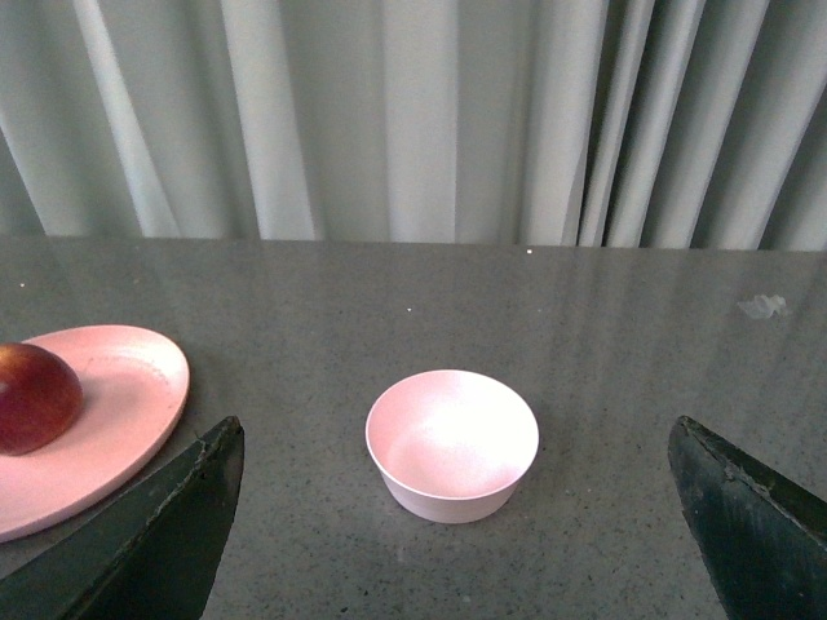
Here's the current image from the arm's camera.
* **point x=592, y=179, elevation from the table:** 0.104 m
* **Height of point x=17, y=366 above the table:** 0.070 m
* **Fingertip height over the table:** 0.237 m
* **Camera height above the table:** 0.311 m
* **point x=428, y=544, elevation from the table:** 0.000 m
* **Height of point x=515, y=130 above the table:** 0.155 m
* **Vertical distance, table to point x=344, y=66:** 0.226 m
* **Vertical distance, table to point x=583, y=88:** 0.212 m
